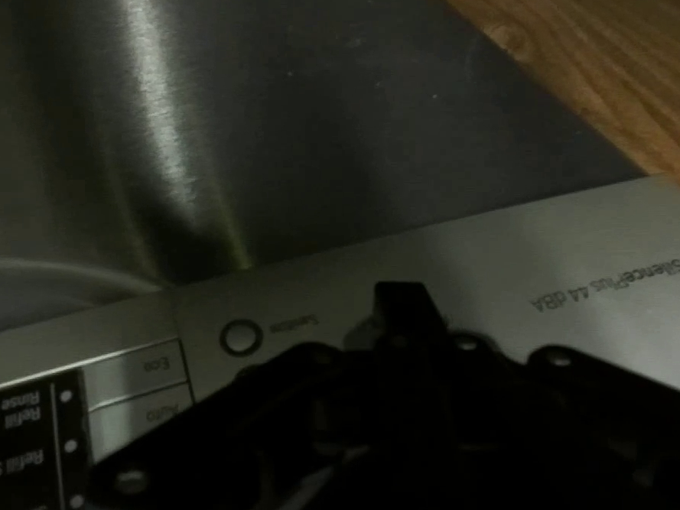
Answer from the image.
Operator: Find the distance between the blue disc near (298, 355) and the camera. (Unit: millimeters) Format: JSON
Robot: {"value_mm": null}
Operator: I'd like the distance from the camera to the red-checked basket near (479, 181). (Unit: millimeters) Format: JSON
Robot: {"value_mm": null}
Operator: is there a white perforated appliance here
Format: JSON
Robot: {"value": false}
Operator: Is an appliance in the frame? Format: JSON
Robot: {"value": true}
